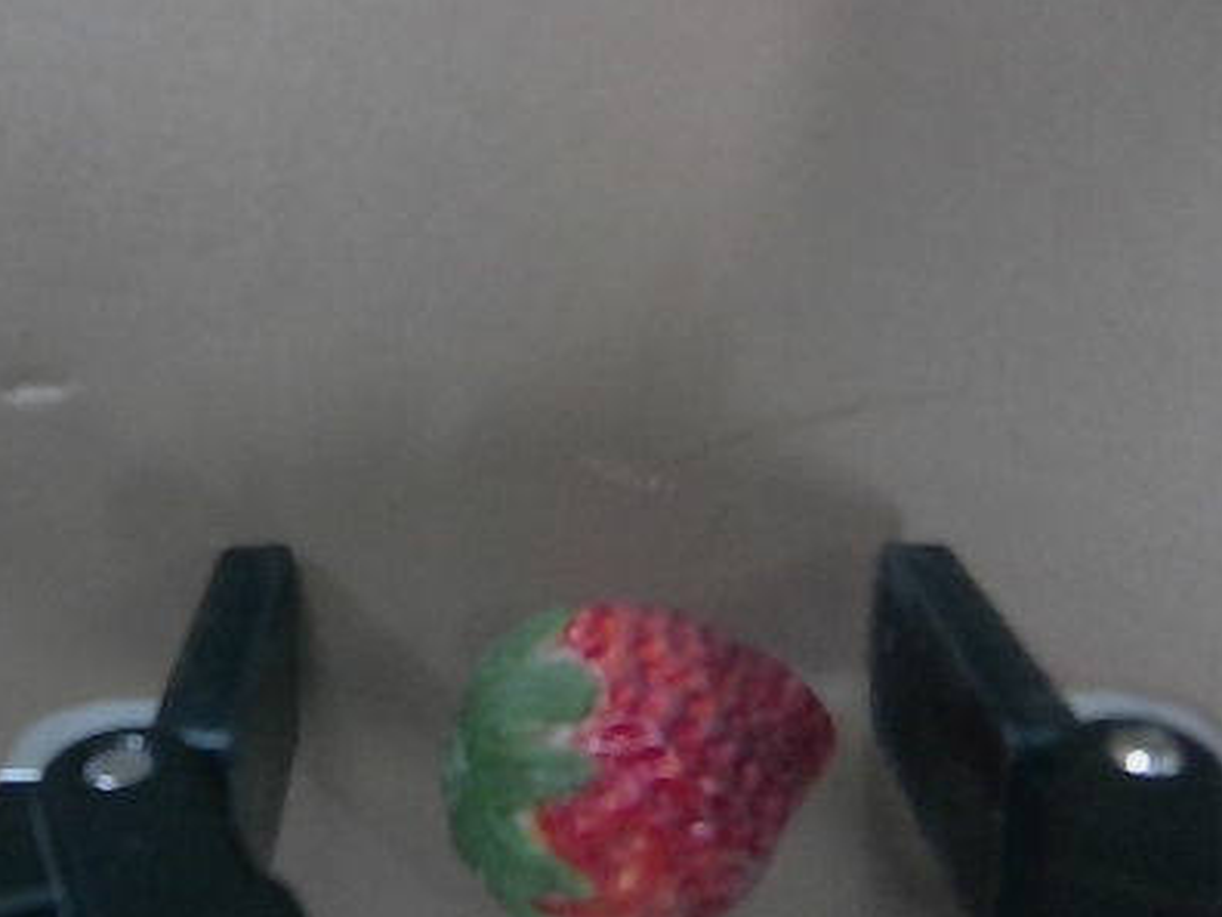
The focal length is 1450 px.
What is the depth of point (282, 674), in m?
0.14
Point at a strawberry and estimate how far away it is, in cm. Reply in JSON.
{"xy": [631, 757], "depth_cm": 12.7}
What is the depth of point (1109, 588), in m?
0.15
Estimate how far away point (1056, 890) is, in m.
0.09
